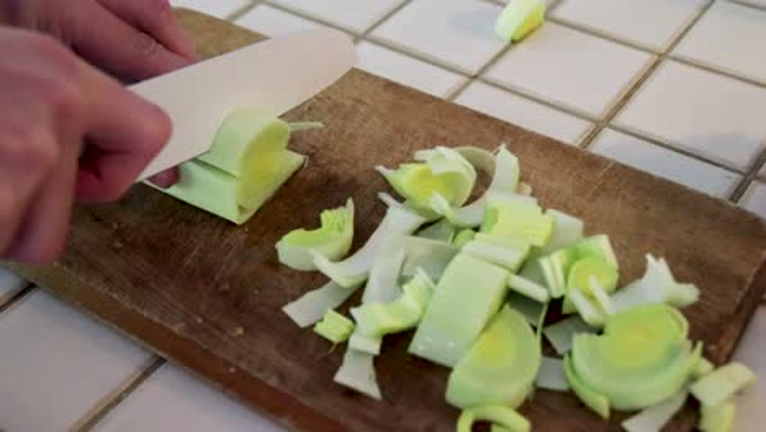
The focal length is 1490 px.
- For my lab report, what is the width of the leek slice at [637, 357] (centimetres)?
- 4.5 centimetres
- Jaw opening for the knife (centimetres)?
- 4.2 centimetres
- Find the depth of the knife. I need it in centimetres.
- 80.2 centimetres
